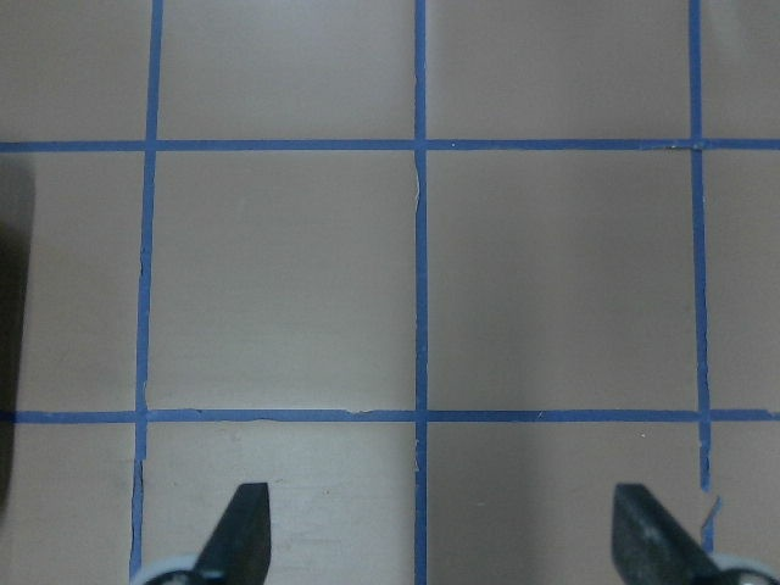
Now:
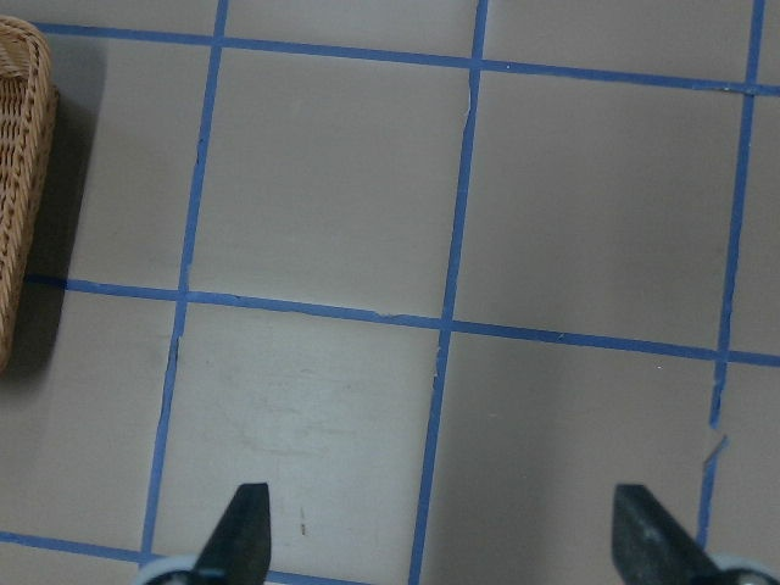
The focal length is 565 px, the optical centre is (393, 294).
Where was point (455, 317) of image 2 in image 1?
[429, 407]
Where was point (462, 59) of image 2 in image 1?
[405, 141]
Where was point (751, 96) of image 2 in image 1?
[699, 151]
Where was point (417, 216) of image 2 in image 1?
[378, 306]
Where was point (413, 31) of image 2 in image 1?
[354, 116]
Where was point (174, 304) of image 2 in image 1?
[133, 425]
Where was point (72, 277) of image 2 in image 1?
[21, 409]
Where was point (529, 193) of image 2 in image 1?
[490, 270]
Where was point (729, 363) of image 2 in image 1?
[712, 423]
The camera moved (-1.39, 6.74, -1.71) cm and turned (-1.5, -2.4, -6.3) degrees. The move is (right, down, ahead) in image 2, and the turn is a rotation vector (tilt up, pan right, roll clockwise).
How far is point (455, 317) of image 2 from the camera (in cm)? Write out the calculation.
Same point in image 1: (429, 407)
Lens distortion: small
With the camera's turn undone = (429, 407) rotated by (1.5, 2.4, 6.3) degrees = (441, 397)
Disparity in y = 397 - 317 = 80 px
Pixels from centre = 397 - 294 = 103 px
Depth = (focal length * move down - pixels from centre * move ahead) / disparity = (565 * 6.74 - 103 * (-1.71)) / 80 = (3808.1 - (-176.13)) / 80 = 3984.23 / 80 = 49.8 cm
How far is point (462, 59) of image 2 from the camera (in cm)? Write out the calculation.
Same point in image 1: (405, 141)
Lens distortion: small
With the camera's turn undone = (405, 141) rotated by (1.5, 2.4, 6.3) degrees = (447, 128)
Disparity in y = 128 - 59 = 69 px
Pixels from centre = 128 - 294 = -166 px
Depth = (focal length * move down - pixels from centre * move ahead) / disparity = (565 * 6.74 - (-166) * (-1.71)) / 69 = (3808.1 - 283.86) / 69 = 3524.24 / 69 = 51.1 cm
